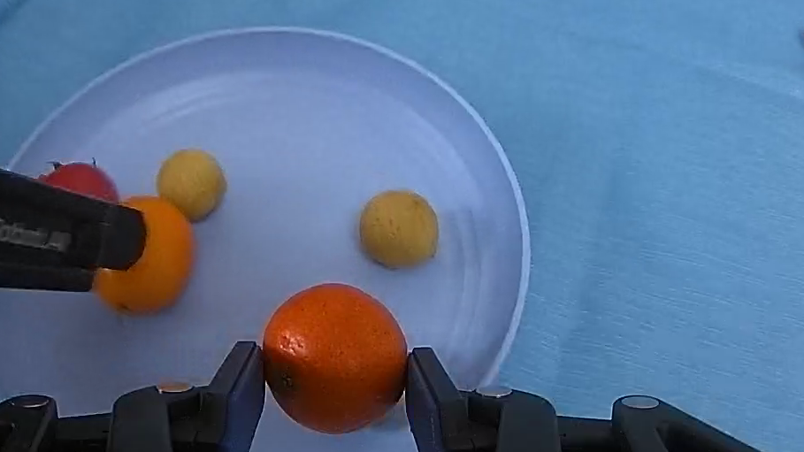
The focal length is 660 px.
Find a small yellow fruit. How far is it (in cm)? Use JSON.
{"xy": [193, 181], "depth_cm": 23.0}
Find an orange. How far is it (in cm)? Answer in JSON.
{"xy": [335, 348], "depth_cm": 13.1}
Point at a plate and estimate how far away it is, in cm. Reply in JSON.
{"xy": [310, 121], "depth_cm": 25.8}
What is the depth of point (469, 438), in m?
0.094
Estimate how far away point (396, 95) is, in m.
0.252
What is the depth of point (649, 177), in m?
0.242
